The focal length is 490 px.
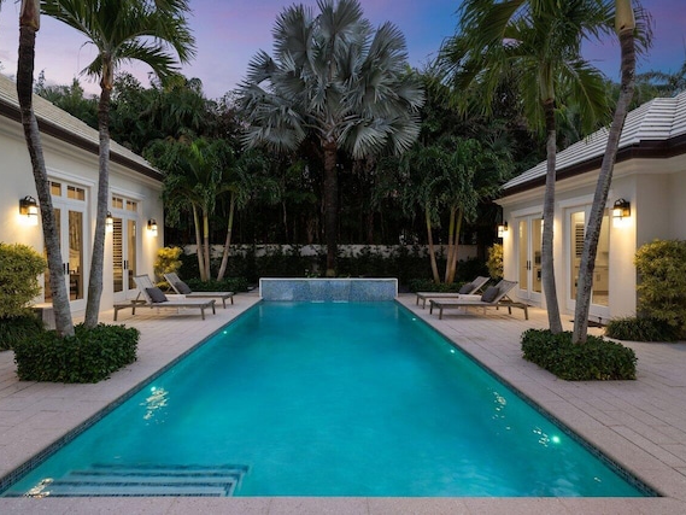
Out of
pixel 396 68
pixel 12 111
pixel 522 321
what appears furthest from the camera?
pixel 396 68

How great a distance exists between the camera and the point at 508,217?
15.9 metres

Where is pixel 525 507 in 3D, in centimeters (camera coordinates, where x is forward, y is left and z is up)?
(305, -112, -153)

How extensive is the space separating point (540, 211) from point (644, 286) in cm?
540

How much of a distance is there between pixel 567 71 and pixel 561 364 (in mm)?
3947

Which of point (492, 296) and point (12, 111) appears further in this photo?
point (492, 296)

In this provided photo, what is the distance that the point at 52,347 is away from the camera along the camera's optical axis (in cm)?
563

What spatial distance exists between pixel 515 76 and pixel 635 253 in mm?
3613

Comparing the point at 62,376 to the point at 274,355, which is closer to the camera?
the point at 62,376

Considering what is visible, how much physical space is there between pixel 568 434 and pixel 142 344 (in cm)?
643

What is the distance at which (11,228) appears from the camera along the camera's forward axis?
8.57m

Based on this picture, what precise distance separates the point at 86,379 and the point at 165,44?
4.80 metres

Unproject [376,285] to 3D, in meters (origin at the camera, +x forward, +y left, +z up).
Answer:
(16.38, -1.12, -0.92)

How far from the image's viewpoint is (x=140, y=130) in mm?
20332

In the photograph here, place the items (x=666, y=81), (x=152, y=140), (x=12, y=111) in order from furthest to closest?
(x=666, y=81), (x=152, y=140), (x=12, y=111)

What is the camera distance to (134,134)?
2054 cm

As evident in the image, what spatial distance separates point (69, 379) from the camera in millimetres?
5556

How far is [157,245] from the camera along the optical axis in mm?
16682

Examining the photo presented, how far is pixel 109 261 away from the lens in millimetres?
12888

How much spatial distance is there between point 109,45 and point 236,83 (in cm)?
1080

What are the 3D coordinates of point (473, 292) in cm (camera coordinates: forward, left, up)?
(1301, -342, -92)

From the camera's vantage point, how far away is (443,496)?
3.55 m

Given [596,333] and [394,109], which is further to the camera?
[394,109]
